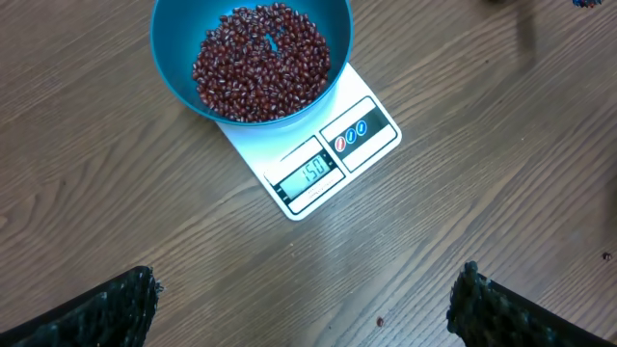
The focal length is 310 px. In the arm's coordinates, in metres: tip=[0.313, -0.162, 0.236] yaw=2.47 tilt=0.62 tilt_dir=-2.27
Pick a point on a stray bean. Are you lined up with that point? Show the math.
Stray bean: pixel (379, 321)
Where the gripper would land, going straight down: (304, 242)
Gap right in the picture ≈ 0.080 m
Gap up in the picture ≈ -0.082 m
Picture right, in the arm's axes = (cos(yaw), sin(yaw)) = (cos(2.47), sin(2.47)) = (-0.783, 0.622)
Picture up, in the arm's axes = (-sin(yaw), cos(yaw)) = (-0.622, -0.783)
Move = gap right × picture right + gap up × picture up = 0.080 × (-0.783, 0.622) + (-0.082) × (-0.622, -0.783) = (-0.012, 0.114) m
New position = tip + move = (0.313, -0.162) + (-0.012, 0.114) = (0.301, -0.048) m
Distance to move = √((-0.012)² + 0.114²) = 0.115 m
Lined up (within 0.02 m)? 0.115 ≥ 0.02, so no
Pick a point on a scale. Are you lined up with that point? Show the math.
Scale: pixel (328, 162)
Where the gripper would land, going straight down: (304, 242)
Gap right in the picture ≈ 0.024 m
Gap up in the picture ≈ 0.083 m
Picture right, in the arm's axes = (cos(yaw), sin(yaw)) = (cos(2.47), sin(2.47)) = (-0.783, 0.622)
Picture up, in the arm's axes = (-sin(yaw), cos(yaw)) = (-0.622, -0.783)
Move = gap right × picture right + gap up × picture up = 0.024 × (-0.783, 0.622) + 0.083 × (-0.622, -0.783) = (-0.070, -0.050) m
New position = tip + move = (0.313, -0.162) + (-0.070, -0.050) = (0.243, -0.212) m
Distance to move = √((-0.070)² + (-0.050)²) = 0.086 m
Lined up (within 0.02 m)? 0.086 ≥ 0.02, so no
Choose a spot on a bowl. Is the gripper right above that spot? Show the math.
Bowl: pixel (174, 48)
Where the gripper would land, going straight down: (304, 242)
Gap right in the picture ≈ -0.120 m
Gap up in the picture ≈ 0.174 m
Picture right, in the arm's axes = (cos(yaw), sin(yaw)) = (cos(2.47), sin(2.47)) = (-0.783, 0.622)
Picture up, in the arm's axes = (-sin(yaw), cos(yaw)) = (-0.622, -0.783)
Move = gap right × picture right + gap up × picture up = -0.120 × (-0.783, 0.622) + 0.174 × (-0.622, -0.783) = (-0.014, -0.211) m
New position = tip + move = (0.313, -0.162) + (-0.014, -0.211) = (0.299, -0.373) m
Distance to move = √((-0.014)² + (-0.211)²) = 0.211 m
Lined up (within 0.02 m)? 0.211 ≥ 0.02, so no
